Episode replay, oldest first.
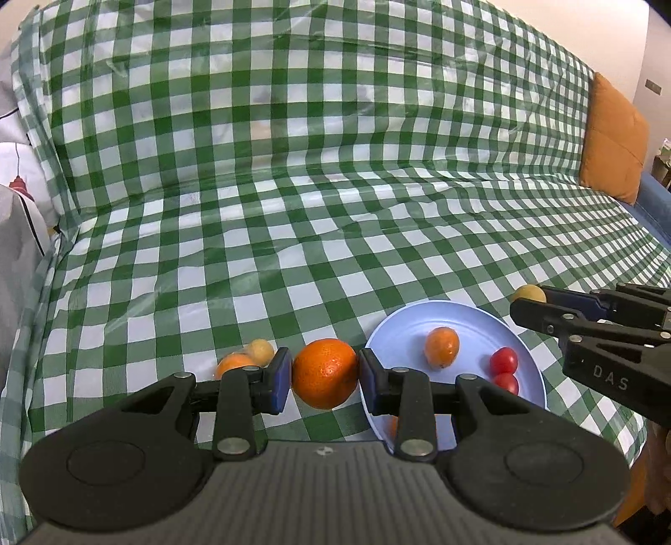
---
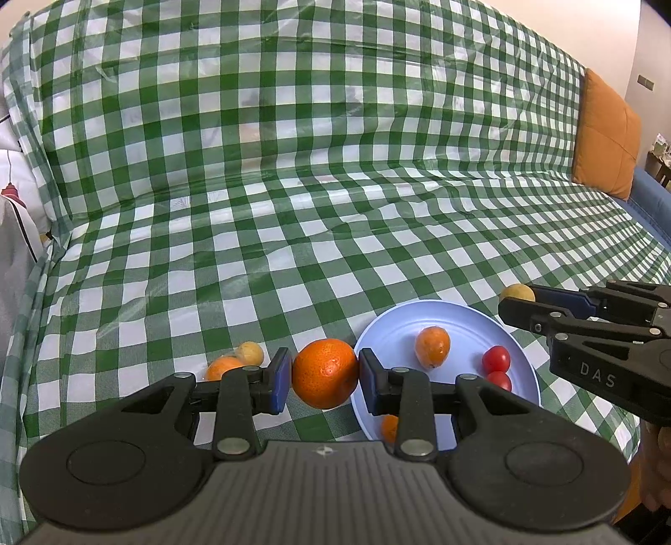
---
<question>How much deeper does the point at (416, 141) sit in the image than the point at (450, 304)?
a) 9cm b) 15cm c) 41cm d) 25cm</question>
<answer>d</answer>
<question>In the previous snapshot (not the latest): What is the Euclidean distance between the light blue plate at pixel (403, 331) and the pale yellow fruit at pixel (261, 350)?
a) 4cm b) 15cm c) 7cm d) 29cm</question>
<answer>b</answer>
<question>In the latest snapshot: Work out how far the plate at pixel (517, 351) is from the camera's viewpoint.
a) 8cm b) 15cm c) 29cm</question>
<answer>c</answer>
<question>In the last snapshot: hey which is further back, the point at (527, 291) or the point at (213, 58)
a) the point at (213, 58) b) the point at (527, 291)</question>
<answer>a</answer>
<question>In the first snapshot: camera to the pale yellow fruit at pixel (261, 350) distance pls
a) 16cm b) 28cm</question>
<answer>b</answer>
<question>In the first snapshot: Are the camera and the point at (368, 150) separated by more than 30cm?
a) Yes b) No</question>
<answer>a</answer>
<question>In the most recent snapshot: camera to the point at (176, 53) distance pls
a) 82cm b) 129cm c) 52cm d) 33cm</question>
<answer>d</answer>
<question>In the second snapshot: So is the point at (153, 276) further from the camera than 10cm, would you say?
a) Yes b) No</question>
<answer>a</answer>
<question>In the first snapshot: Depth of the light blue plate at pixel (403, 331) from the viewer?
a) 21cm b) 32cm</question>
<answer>b</answer>
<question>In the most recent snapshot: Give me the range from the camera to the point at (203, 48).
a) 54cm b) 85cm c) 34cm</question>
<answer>c</answer>
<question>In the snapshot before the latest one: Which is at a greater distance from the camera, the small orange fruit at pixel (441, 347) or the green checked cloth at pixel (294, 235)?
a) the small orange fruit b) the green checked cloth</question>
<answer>b</answer>
